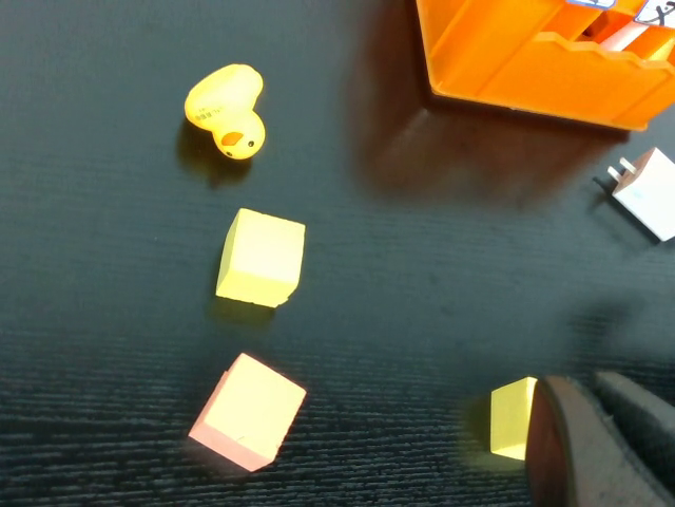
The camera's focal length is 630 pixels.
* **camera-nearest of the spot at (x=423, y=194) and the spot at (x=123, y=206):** the spot at (x=123, y=206)
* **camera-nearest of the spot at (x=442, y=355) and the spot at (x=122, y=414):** the spot at (x=122, y=414)
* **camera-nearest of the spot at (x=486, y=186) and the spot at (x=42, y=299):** the spot at (x=42, y=299)
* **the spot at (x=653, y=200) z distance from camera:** 482 millimeters
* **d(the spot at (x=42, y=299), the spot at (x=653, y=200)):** 422 millimeters
